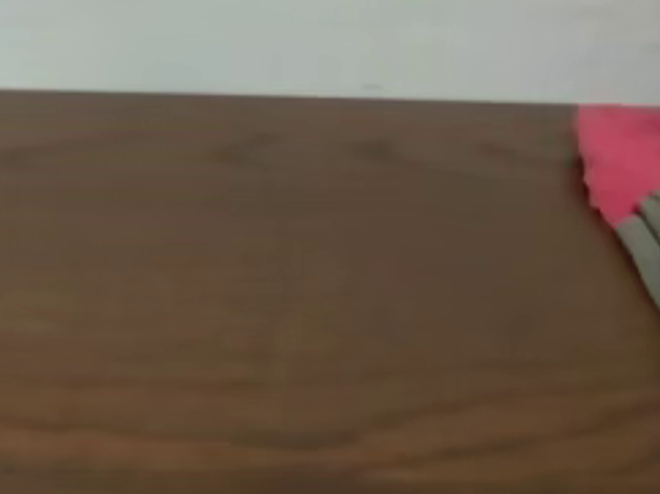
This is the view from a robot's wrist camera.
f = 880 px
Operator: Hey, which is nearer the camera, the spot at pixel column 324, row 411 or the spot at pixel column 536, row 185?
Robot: spot at pixel column 324, row 411
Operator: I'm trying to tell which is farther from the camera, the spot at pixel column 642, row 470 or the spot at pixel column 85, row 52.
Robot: spot at pixel column 85, row 52
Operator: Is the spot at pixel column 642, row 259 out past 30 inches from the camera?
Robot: no
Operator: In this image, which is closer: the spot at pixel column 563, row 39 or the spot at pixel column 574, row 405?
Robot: spot at pixel column 574, row 405
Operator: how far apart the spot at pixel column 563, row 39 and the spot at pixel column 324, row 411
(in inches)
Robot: 14.2
